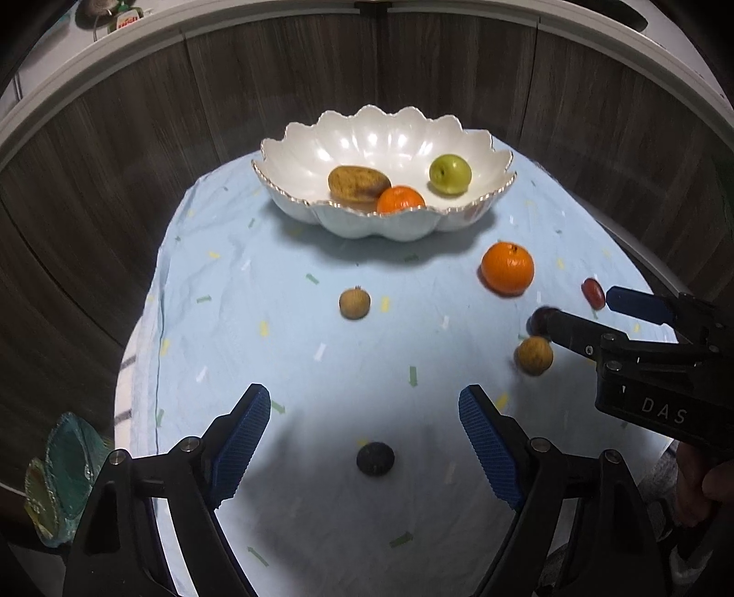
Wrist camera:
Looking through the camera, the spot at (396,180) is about 31.8 centimeters away.
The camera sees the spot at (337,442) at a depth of 15.9 centimeters.
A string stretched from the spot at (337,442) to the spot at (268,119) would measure 56.7 centimeters.
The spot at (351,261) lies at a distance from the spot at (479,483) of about 20.2 centimeters.
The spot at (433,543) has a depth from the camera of 11.7 centimeters.
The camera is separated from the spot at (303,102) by 46.5 centimeters.
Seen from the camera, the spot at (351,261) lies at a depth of 24.7 centimeters.
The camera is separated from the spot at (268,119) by 44.2 centimeters.
